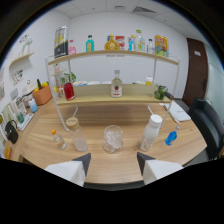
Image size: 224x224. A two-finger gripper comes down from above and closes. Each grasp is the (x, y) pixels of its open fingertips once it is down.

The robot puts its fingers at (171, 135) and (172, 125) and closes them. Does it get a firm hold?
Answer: No

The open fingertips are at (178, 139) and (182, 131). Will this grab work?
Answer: No

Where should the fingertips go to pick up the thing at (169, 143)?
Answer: [[169, 128], [180, 135]]

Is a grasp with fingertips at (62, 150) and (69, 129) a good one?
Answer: No

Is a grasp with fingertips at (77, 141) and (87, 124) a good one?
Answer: No

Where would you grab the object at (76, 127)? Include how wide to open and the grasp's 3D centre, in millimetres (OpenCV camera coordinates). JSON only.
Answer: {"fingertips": [[65, 132], [83, 125]], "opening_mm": 61, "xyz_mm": [-116, 51, 249]}

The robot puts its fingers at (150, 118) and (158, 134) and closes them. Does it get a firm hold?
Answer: Yes

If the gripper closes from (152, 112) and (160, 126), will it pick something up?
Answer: No

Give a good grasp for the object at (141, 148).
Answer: [[144, 123], [162, 130]]

